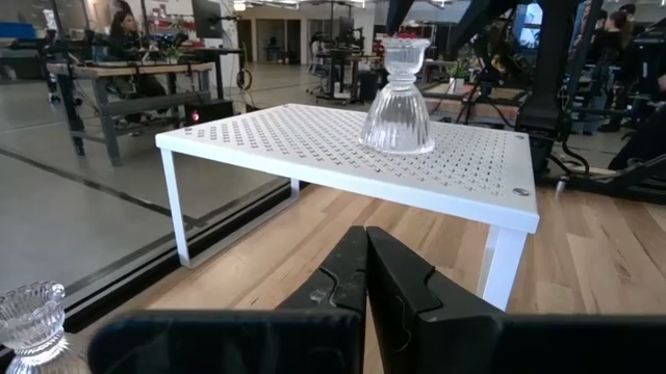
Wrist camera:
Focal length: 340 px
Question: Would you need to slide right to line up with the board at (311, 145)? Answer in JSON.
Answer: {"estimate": false}

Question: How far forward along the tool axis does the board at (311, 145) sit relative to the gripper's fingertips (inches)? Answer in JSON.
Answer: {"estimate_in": 8.1}

